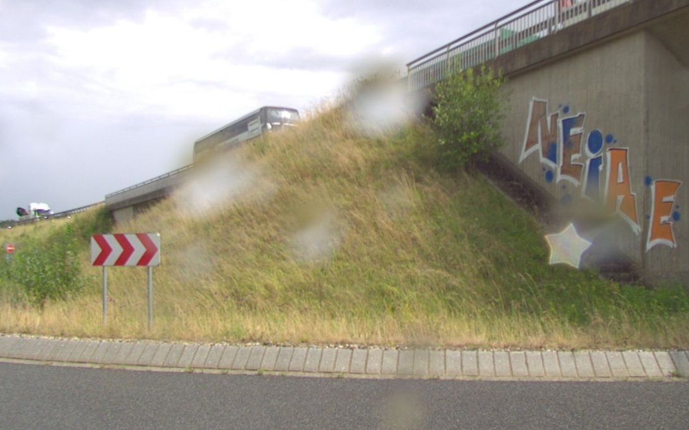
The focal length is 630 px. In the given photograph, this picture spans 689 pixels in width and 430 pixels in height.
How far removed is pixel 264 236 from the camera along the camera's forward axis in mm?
14033

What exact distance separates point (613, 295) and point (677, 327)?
3400 millimetres

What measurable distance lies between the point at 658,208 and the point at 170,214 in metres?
15.2

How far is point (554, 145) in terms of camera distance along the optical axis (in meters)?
15.5

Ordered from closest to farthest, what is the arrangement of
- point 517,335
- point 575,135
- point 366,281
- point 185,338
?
point 185,338
point 517,335
point 366,281
point 575,135

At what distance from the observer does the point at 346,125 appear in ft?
58.7

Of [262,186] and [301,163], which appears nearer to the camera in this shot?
[301,163]

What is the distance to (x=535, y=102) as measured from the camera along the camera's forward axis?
1610cm

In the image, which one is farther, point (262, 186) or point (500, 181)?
point (262, 186)

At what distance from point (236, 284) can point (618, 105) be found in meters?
9.06

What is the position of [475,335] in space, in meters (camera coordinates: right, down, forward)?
(1.65, 1.48, 7.88)

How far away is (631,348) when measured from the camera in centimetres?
691

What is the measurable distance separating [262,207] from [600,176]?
7.92 metres

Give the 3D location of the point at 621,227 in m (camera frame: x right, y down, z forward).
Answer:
(6.08, 0.28, 13.63)

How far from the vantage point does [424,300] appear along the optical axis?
36.3ft

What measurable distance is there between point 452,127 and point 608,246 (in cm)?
449

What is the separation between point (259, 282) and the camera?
12143 mm

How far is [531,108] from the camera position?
53.3 ft

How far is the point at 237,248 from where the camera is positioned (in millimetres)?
13939

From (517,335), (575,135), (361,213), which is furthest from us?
(575,135)

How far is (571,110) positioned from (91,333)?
11.5m

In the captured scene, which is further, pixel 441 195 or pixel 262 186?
pixel 262 186

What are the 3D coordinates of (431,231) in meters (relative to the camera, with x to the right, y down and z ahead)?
(1.79, 0.33, 12.92)
